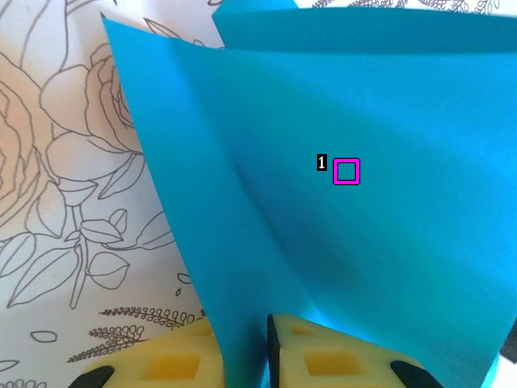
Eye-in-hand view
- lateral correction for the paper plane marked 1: 2.0 centimetres right.
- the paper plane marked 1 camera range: 7.3 centimetres.
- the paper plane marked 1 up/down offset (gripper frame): 4.7 centimetres up.
